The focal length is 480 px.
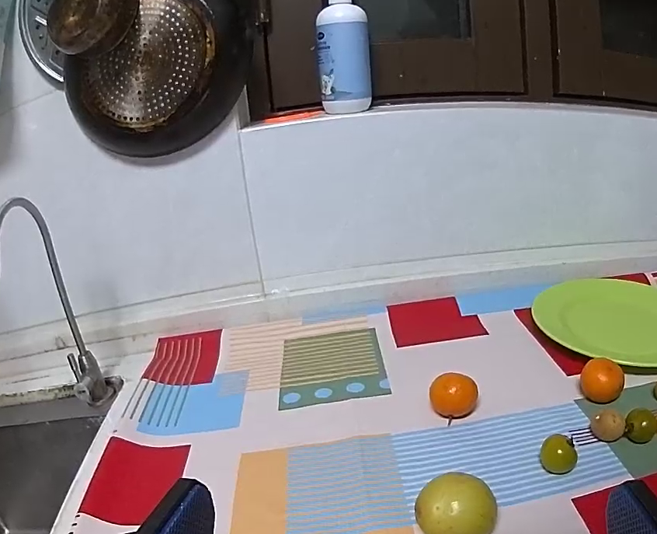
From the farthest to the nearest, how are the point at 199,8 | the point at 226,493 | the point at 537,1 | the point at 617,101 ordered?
1. the point at 617,101
2. the point at 537,1
3. the point at 199,8
4. the point at 226,493

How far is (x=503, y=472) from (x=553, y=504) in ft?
0.156

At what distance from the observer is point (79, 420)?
1.626 feet

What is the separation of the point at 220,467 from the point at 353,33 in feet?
1.527

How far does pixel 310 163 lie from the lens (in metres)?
0.548

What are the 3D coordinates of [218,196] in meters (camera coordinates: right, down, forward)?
(-0.131, -0.086, 0.556)

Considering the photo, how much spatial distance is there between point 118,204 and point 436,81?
42.7 centimetres

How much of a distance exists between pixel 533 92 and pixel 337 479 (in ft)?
1.799

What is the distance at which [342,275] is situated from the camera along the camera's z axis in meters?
0.593

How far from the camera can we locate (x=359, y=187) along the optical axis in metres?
0.559

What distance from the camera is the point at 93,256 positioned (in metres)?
0.572

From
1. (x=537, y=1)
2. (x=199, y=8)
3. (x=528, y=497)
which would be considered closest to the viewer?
(x=528, y=497)

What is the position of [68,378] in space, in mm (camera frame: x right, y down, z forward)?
(-352, 130, 559)

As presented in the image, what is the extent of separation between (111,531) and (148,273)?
34.7cm

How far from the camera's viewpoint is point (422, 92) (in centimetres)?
58.6

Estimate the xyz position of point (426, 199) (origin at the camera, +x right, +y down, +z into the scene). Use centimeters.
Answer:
(11.6, -8.3, 56.5)

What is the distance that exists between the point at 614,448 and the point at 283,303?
1.338 ft

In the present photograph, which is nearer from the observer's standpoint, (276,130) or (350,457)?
(350,457)

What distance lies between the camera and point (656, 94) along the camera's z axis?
575mm

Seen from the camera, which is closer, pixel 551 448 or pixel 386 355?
pixel 551 448

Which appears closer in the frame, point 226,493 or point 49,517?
point 226,493

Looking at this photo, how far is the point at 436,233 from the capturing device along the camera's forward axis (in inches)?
22.80

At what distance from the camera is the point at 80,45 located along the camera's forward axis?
1.356 ft
